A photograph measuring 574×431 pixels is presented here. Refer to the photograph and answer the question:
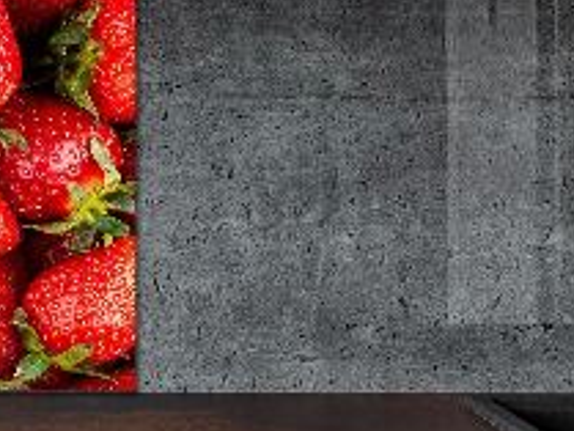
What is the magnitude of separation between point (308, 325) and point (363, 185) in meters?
0.17

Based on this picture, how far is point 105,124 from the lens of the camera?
231 cm

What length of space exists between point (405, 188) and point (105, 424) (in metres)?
0.49

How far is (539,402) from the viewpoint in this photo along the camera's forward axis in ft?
7.67

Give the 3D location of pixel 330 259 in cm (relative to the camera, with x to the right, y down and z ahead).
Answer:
(5, 5, 237)

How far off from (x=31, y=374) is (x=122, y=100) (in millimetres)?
332

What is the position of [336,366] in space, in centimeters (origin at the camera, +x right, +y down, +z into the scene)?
(5, 18, 238)

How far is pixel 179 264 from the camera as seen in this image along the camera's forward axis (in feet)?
7.67

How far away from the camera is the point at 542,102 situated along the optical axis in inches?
94.2

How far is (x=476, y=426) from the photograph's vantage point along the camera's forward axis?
83.7 inches

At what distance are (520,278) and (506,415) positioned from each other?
1.00 feet

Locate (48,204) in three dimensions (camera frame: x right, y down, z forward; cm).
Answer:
(-27, -1, 230)

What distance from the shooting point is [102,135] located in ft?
7.56

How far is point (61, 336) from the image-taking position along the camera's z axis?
7.56ft

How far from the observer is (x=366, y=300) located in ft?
7.80

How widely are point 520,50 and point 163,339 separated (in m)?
0.53

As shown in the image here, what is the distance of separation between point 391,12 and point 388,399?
1.45 feet

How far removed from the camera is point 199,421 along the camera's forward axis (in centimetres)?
214
